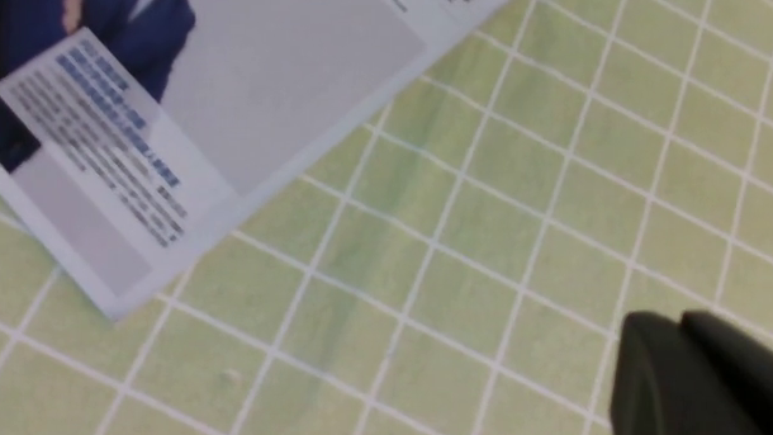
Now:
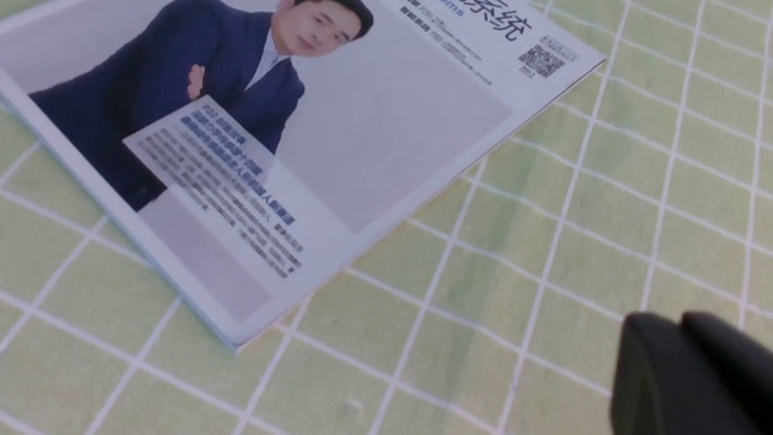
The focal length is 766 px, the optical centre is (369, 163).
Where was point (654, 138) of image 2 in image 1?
[574, 74]
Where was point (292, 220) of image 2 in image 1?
[176, 181]
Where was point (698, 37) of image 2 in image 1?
out of view
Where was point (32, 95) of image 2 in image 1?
out of view
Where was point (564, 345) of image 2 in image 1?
[444, 309]
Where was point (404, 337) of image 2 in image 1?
[286, 307]
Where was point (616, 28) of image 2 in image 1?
out of view
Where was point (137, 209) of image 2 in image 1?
[10, 171]
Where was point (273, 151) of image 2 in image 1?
[158, 99]
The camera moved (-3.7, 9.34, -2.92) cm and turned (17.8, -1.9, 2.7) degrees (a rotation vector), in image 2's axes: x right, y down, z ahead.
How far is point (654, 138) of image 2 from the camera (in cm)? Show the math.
Match in image 1: (574, 74)
Lens distortion: small
Without the rotation = (574, 74) rotated by (-17.8, 1.9, -2.7) degrees = (605, 304)
Disparity in y = 304 − 138 = 166 px
Pixels from centre = 304 − 163 = 141 px
Depth = (focal length × move down − pixels from centre × move ahead) / disparity = (766 × 9.34 − 141 × (-2.92)) / 166 = (7154.44 − (-411.72)) / 166 = 7566.16 / 166 = 45.6 cm
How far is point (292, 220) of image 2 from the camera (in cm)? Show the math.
Match in image 1: (176, 181)
Lens distortion: small
Without the rotation = (176, 181) rotated by (-17.8, 1.9, -2.7) degrees = (199, 437)
Disparity in y = 437 − 220 = 217 px
Pixels from centre = 437 − 163 = 274 px
Depth = (focal length × move down − pixels from centre × move ahead) / disparity = (766 × 9.34 − 274 × (-2.92)) / 217 = (7154.44 − (-800.08)) / 217 = 7954.52 / 217 = 36.7 cm
